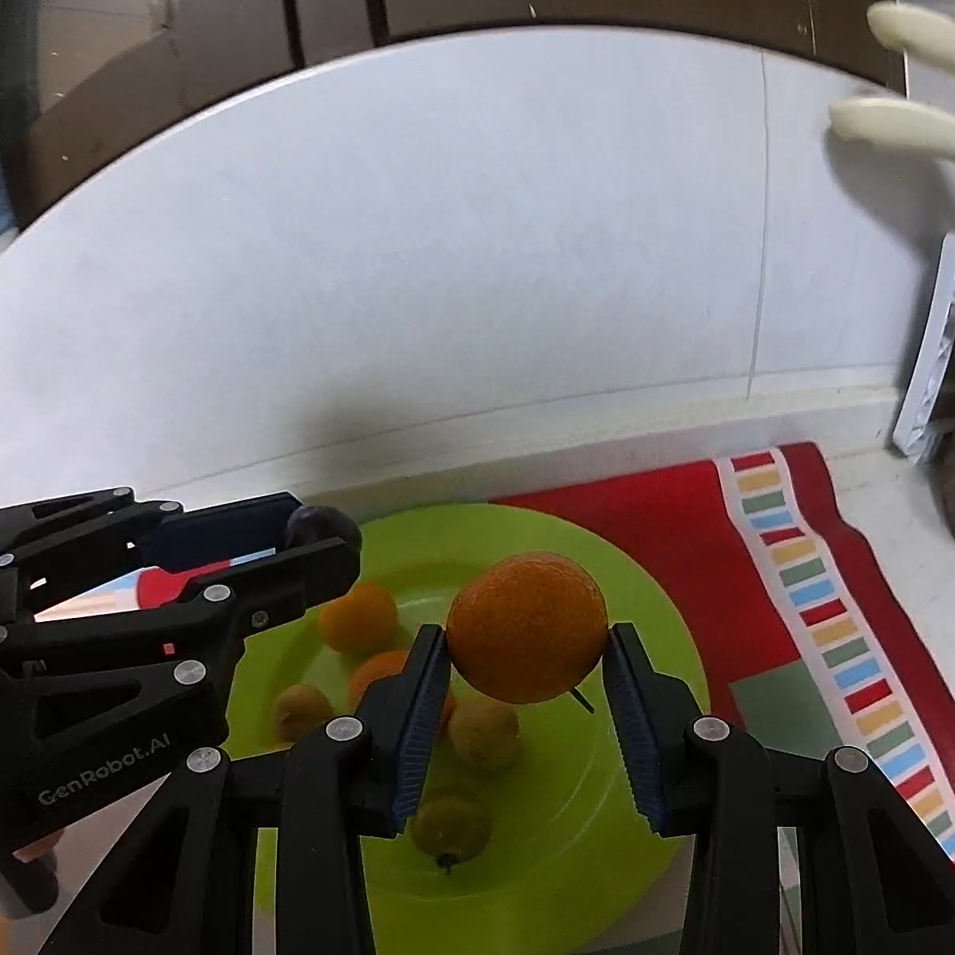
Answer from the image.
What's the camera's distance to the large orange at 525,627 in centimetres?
9.9
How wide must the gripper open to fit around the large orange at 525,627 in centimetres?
3.7
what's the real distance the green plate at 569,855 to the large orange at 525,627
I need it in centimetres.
9.8
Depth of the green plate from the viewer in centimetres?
13.2
